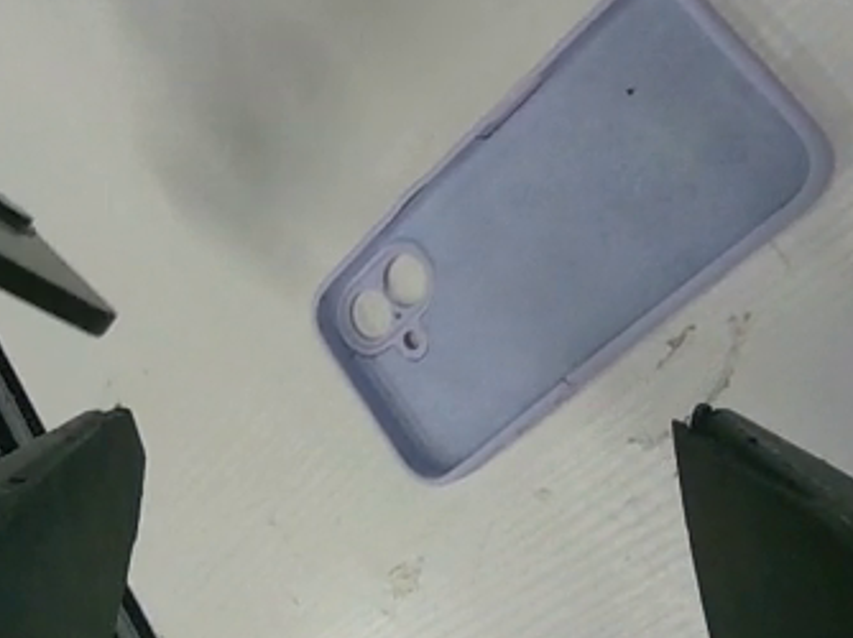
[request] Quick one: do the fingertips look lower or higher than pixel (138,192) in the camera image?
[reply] lower
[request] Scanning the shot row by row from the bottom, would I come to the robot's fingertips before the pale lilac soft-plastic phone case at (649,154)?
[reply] yes
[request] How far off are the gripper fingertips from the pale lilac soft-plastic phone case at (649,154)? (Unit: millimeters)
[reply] about 146 mm
